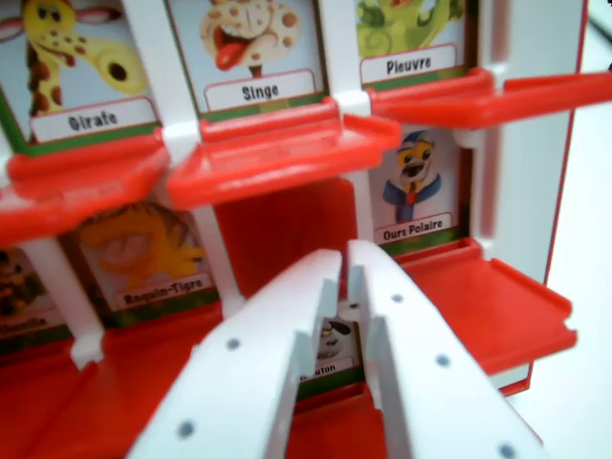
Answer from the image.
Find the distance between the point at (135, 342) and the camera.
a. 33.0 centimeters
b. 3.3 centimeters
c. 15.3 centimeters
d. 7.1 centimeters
d
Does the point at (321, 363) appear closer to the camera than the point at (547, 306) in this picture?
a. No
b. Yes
a
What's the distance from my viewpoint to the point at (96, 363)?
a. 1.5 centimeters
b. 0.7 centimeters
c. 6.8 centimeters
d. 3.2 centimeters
c
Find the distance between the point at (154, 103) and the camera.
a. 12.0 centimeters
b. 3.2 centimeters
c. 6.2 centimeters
c
